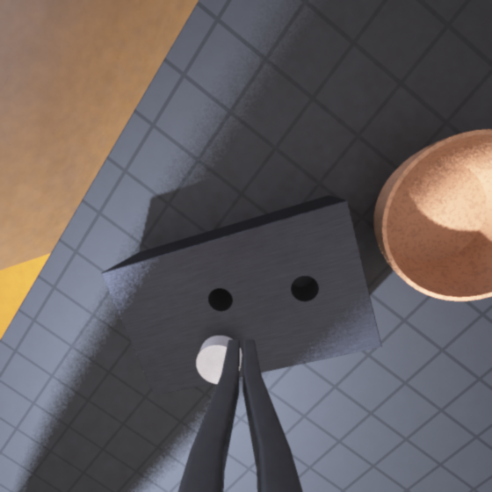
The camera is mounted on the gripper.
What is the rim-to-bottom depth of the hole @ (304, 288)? 1.0 inches
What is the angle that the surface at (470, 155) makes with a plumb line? 22 deg
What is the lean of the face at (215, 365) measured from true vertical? 90 deg
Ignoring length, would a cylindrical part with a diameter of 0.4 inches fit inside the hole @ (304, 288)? Yes
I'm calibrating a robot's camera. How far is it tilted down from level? 76 deg
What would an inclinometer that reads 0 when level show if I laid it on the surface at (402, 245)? 0 deg
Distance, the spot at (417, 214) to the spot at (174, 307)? 7.6 inches
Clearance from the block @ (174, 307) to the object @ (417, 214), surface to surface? 0.7 inches
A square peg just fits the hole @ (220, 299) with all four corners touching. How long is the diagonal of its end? 0.7 inches
